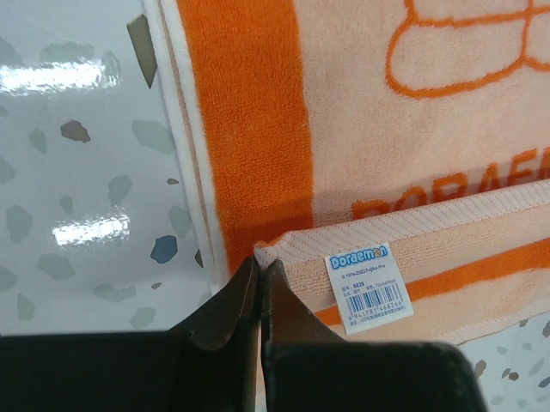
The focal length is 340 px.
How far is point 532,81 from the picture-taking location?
183mm

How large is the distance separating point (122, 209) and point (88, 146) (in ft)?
0.10

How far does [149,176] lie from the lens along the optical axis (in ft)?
0.50

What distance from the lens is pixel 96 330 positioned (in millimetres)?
170

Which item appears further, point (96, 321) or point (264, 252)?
point (96, 321)

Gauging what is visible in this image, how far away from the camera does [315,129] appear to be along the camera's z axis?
0.529 feet

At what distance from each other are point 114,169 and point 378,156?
128mm

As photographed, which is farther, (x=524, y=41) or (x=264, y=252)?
(x=524, y=41)

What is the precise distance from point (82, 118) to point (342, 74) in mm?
115

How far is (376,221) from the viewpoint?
162 millimetres

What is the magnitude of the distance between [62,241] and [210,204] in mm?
69

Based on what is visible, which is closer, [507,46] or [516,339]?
[507,46]

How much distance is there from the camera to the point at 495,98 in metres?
0.18

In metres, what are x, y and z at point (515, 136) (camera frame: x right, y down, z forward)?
(0.136, -0.042, 0.191)

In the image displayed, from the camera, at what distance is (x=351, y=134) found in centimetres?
16.6

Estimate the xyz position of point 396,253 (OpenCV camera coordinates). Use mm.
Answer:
(59, 23, 171)

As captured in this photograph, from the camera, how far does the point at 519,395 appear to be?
301mm

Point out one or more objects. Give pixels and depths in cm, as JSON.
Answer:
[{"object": "label", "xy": [369, 284], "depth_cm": 15.6}]
